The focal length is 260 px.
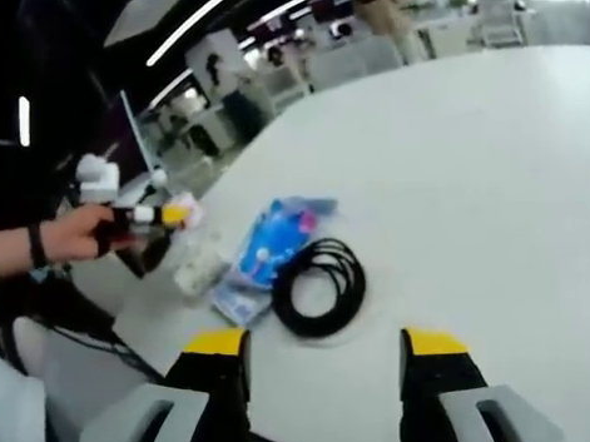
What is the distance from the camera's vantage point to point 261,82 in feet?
9.079

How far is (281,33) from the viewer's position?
3017 mm

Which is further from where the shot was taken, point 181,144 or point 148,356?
point 181,144

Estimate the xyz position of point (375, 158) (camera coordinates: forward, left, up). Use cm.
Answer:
(45.6, -14.4, 11.3)

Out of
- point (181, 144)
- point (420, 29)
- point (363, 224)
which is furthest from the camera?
point (181, 144)

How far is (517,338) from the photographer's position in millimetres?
144

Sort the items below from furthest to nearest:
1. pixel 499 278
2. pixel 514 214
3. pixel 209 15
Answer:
pixel 209 15 > pixel 514 214 > pixel 499 278

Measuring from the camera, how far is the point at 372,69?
1.023 meters

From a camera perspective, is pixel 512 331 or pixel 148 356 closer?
pixel 512 331

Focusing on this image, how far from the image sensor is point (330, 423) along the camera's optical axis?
0.177 metres

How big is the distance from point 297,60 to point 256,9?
5.226 feet

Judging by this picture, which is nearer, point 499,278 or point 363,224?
point 499,278

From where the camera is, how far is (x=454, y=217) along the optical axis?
0.274m

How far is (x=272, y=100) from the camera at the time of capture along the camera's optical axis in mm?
2907

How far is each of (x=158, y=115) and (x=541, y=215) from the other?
5161 millimetres

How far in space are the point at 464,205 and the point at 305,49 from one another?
146.13 inches

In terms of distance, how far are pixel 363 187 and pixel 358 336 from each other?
0.245m

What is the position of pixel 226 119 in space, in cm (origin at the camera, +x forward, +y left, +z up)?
(383.4, 109.3, 156.5)

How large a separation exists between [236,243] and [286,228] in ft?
0.422

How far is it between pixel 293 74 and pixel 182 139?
253.4 centimetres

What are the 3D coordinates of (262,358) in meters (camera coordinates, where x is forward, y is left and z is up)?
(0.262, 0.038, -0.151)

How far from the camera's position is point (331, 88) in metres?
1.067

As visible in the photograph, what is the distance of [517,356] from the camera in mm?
134
